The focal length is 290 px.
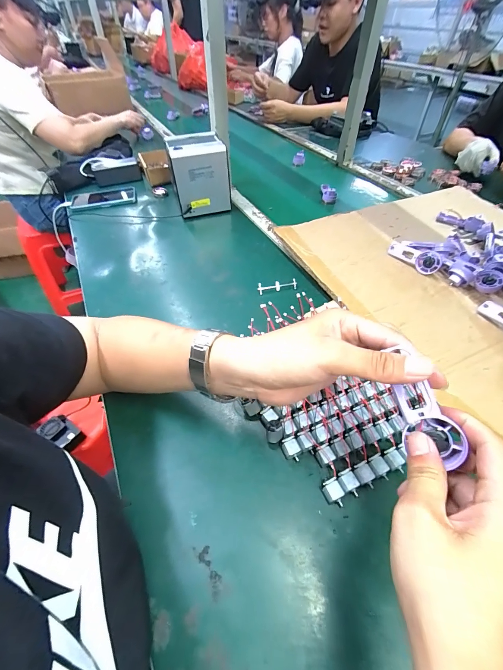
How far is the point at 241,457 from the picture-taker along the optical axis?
35.4 cm

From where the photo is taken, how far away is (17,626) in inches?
5.77

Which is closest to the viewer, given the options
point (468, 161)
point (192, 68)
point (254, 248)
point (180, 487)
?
point (180, 487)

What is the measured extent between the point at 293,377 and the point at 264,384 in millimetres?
28

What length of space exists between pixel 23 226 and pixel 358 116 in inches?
53.65

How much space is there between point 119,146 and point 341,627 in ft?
3.892

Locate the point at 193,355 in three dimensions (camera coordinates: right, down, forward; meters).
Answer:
(-0.052, 0.019, 0.266)

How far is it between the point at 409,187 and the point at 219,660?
3.519 feet

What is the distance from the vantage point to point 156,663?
24.3 cm

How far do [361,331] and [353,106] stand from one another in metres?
1.016

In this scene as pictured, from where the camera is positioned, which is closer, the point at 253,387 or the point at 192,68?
the point at 253,387

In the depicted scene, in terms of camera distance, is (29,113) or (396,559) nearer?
(396,559)

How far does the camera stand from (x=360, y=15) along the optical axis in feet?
4.337

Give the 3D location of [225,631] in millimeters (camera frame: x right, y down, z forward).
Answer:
(-22, 257, 254)

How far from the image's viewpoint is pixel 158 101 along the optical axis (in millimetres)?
1704

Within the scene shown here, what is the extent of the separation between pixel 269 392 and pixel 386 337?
101 mm

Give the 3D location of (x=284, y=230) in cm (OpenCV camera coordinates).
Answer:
(6.9, -21.7, 61.0)

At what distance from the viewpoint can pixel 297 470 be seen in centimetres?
33.8

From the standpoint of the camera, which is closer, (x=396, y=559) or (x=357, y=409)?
(x=396, y=559)

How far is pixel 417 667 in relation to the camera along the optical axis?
0.458ft

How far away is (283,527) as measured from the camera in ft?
0.993

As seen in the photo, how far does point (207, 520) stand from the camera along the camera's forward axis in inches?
12.17

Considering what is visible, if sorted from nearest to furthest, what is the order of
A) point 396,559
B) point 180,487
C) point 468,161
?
point 396,559
point 180,487
point 468,161
